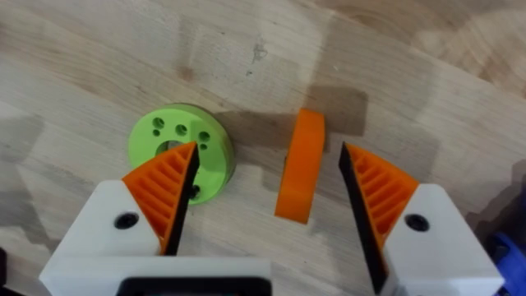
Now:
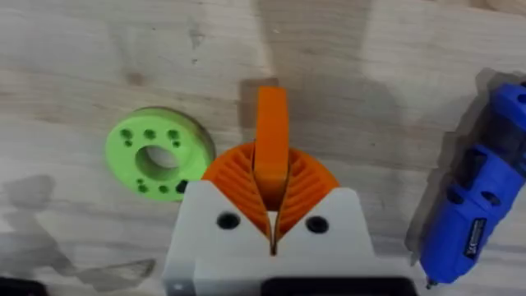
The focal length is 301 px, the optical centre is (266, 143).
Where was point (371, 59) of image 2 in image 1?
[417, 120]
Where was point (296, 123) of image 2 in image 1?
[325, 161]
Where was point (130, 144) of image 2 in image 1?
[158, 134]
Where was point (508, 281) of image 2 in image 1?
out of view
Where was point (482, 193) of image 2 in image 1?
hidden
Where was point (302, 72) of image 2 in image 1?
[348, 114]
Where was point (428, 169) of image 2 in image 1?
hidden
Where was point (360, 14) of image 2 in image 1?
[419, 75]
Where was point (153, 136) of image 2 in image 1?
[183, 133]
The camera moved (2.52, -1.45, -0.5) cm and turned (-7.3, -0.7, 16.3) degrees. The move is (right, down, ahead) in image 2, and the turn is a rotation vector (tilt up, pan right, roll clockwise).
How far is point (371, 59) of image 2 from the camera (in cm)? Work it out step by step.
In image 1: (417, 120)
Lens distortion: small
Corrected for the turn = (417, 120) rotated by (7.3, 0.7, -16.3) degrees = (407, 37)
Shift in x = 407 - 371 = 36 px
Pixels from centre = 407 - 266 = 141 px
Depth = (focal length * move right - pixels from centre * move ahead) / shift = (301 * 2.52 - 141 * (-0.5)) / 36 = (758.52 - (-70.5)) / 36 = 829.02 / 36 = 23.0 cm
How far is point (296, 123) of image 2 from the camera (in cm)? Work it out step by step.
In image 1: (325, 161)
Lens distortion: small
Corrected for the turn = (325, 161) rotated by (7.3, 0.7, -16.3) degrees = (326, 105)
Shift in x = 326 - 296 = 30 px
Pixels from centre = 326 - 266 = 60 px
Depth = (focal length * move right - pixels from centre * move ahead) / shift = (301 * 2.52 - 60 * (-0.5)) / 30 = (758.52 - (-30)) / 30 = 788.52 / 30 = 26.3 cm
